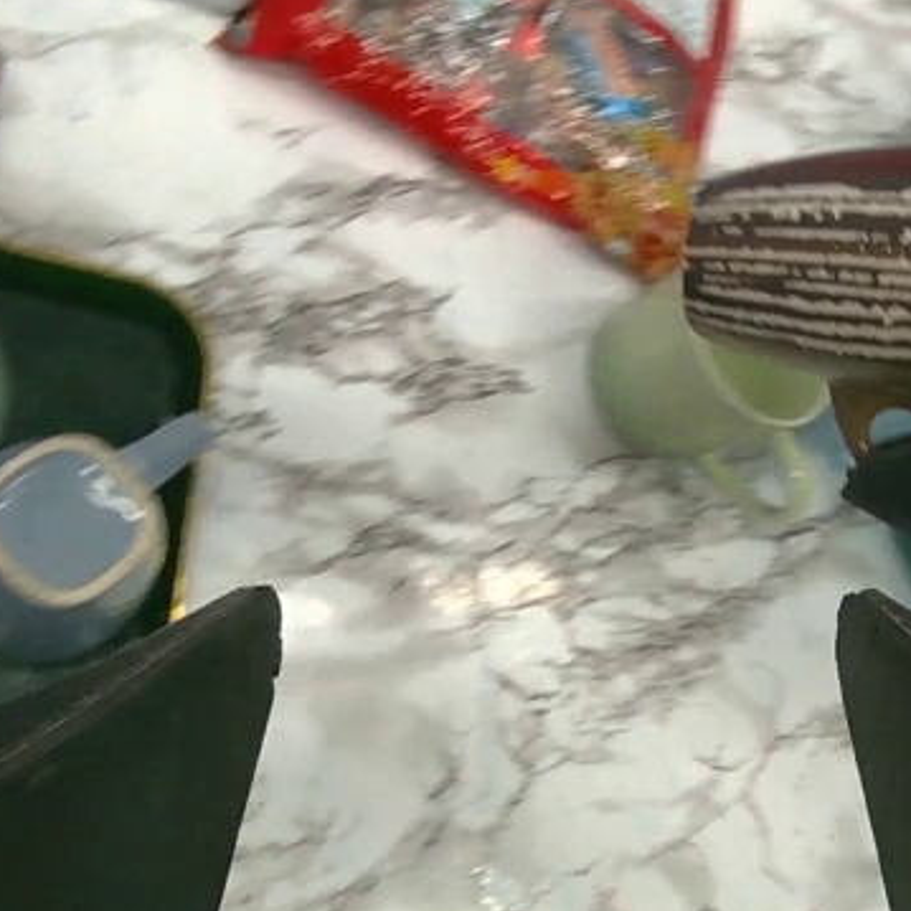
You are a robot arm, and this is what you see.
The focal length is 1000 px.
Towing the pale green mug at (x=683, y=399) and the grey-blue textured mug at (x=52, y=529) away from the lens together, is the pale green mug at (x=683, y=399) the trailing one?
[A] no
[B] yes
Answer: [A]
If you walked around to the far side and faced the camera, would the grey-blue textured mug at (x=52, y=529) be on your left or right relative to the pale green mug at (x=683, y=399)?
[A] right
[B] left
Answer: [A]
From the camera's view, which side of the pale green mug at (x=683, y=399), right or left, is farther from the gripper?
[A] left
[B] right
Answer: [B]
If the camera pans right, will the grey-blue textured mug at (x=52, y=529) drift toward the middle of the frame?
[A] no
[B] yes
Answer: [A]
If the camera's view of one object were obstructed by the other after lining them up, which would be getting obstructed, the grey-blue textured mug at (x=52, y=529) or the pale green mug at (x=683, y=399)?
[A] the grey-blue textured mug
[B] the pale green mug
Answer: [B]
